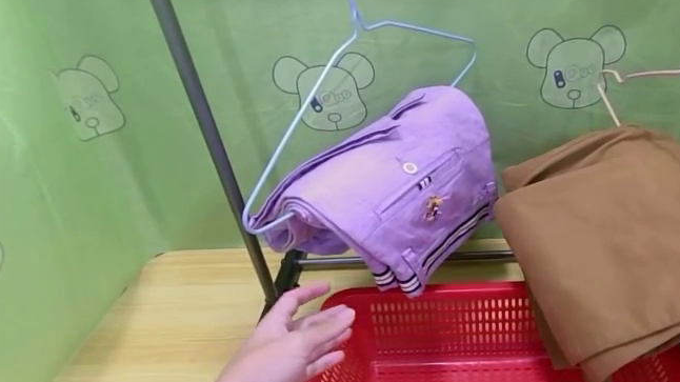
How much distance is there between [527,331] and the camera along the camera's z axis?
54.4 cm

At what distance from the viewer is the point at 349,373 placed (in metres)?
0.535

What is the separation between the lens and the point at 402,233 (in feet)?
1.560

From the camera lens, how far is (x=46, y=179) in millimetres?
592

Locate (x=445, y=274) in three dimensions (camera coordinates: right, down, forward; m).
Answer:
(0.150, 0.132, 0.710)

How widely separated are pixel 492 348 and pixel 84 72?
0.619m

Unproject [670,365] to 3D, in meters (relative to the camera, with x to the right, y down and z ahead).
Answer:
(0.290, 0.172, 0.398)

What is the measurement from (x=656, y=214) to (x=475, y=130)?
0.233 metres

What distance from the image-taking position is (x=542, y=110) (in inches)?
25.35

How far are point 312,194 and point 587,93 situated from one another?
0.406m

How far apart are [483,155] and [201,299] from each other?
0.474 m

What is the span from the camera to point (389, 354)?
58.0 centimetres

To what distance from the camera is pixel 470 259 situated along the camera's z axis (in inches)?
30.73

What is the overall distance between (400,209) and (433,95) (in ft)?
0.570

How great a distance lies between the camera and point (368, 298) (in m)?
0.569

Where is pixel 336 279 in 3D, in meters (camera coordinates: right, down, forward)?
(-0.003, 0.139, 0.729)

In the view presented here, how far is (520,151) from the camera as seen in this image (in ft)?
2.280

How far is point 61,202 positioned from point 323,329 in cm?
38.6
